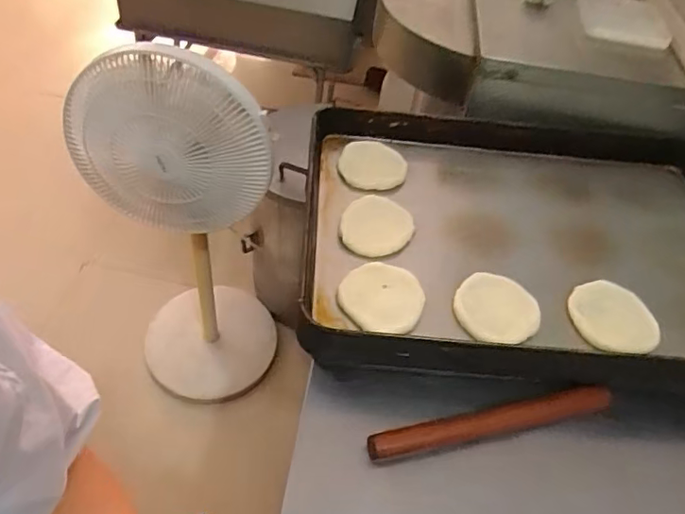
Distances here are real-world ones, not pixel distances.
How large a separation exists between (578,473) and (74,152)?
0.856 metres

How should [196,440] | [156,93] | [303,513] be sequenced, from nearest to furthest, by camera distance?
[303,513], [156,93], [196,440]

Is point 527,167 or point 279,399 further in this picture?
point 279,399

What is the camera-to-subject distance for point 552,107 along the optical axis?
83.9 cm

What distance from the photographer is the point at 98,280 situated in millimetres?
1680

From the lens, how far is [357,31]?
160.7cm

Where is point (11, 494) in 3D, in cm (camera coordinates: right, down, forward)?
(-15.9, 11.4, 25.8)

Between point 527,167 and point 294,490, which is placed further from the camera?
point 527,167

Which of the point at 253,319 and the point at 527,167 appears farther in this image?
the point at 253,319

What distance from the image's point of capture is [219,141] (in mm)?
828

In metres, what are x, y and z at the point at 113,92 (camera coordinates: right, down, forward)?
(-0.364, -0.262, 0.833)

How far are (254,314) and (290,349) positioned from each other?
5.98 inches

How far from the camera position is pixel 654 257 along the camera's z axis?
2.322 feet

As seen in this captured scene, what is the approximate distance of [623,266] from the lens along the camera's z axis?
70.1 centimetres

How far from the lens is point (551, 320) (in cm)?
66.0

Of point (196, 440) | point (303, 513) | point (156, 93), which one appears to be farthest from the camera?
point (196, 440)

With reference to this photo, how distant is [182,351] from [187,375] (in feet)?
0.230

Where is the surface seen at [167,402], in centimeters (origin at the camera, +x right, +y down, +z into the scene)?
(-46.0, 37.9, 141.5)

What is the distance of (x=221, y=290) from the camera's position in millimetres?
1551

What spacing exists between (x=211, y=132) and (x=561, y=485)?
64.9cm

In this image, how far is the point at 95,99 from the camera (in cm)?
84.3

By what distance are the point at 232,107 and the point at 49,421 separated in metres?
0.603

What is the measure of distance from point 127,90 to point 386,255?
494 millimetres
